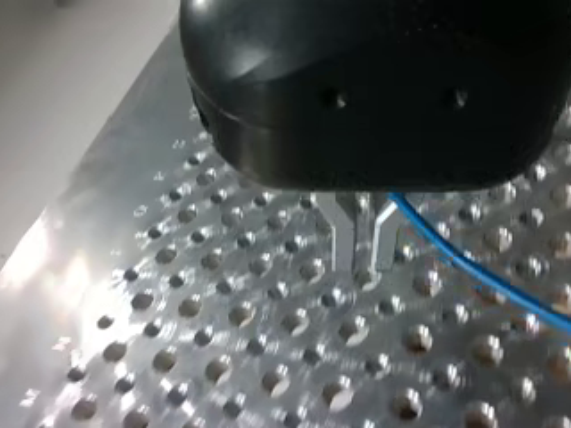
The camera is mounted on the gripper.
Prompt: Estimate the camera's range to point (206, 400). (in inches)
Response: Approximately 6.7 in

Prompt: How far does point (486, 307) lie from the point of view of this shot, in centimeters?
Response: Approximately 16.2 cm

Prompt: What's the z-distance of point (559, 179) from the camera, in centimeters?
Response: Approximately 18.5 cm

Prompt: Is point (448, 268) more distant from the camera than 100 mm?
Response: Yes

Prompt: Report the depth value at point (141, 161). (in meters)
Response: Approximately 0.255 m

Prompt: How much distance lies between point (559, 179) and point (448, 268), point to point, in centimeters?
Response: Approximately 5.3 cm

